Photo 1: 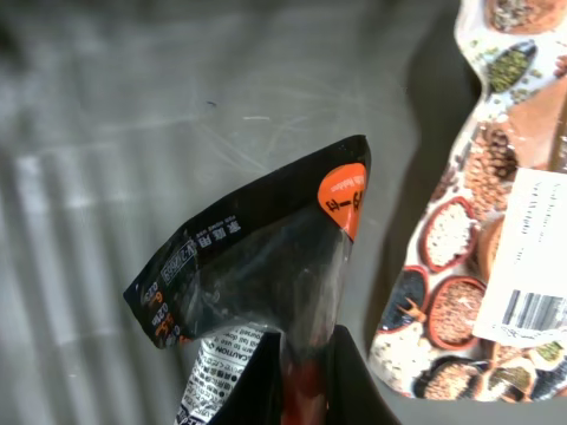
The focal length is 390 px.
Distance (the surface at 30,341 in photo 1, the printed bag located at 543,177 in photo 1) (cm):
17.6
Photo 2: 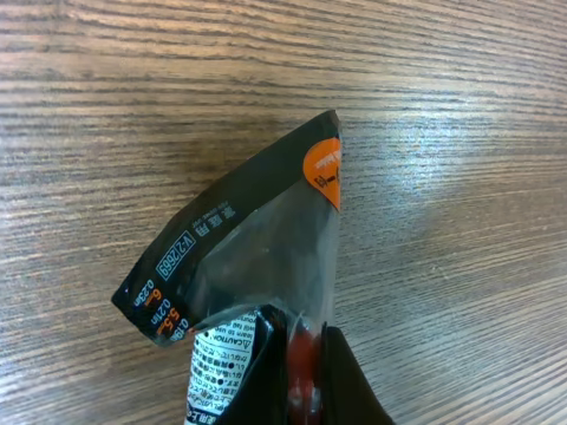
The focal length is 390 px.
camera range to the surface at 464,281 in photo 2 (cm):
16.2
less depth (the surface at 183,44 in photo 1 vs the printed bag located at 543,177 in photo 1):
printed bag located at 543,177 in photo 1
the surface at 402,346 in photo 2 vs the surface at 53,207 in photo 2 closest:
surface at 53,207 in photo 2
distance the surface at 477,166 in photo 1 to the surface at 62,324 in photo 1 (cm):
15.1
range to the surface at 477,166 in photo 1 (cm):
10.4
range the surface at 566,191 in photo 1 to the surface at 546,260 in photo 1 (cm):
2.0
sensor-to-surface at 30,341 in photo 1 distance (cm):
14.4
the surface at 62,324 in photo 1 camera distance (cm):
14.4
